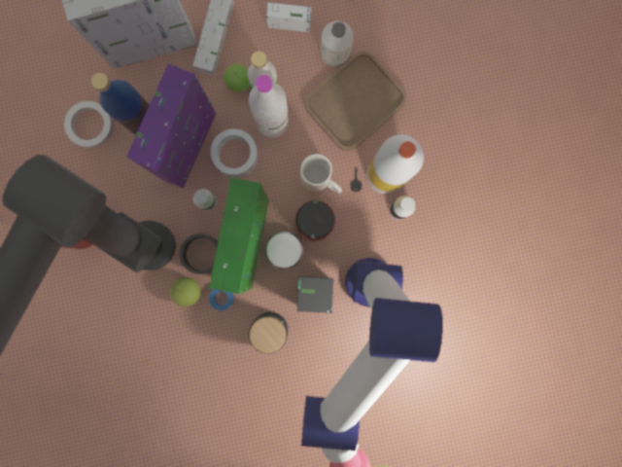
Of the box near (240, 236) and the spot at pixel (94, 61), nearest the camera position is the box near (240, 236).
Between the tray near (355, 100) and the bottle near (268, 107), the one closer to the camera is the bottle.
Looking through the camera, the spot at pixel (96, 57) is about five feet away.
